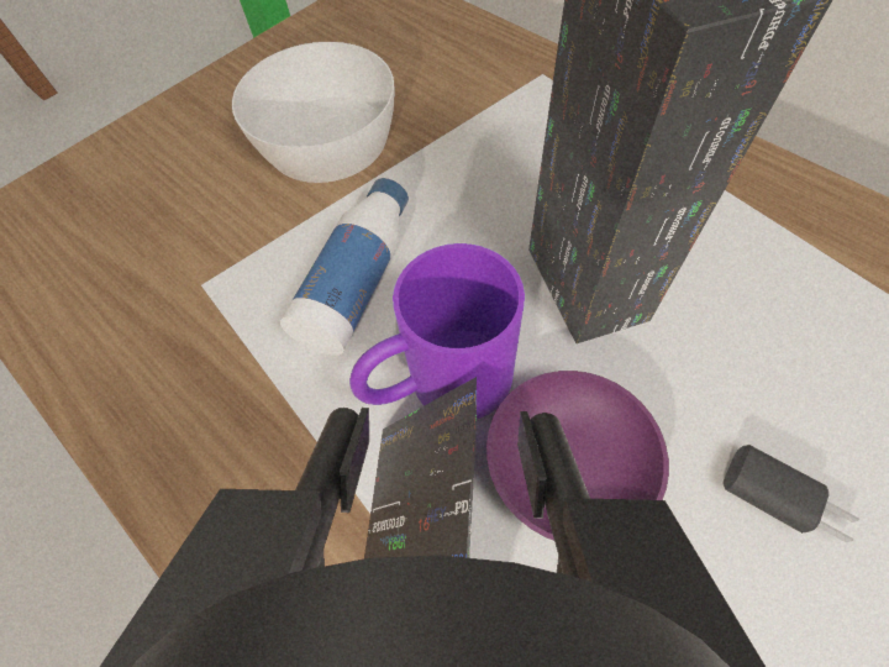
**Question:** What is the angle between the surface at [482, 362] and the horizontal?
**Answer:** about 90°

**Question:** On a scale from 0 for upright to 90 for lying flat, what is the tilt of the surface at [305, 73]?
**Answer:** about 15°

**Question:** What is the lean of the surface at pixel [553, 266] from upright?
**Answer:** about 0°

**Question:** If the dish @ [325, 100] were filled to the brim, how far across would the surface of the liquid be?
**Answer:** about 133 millimetres

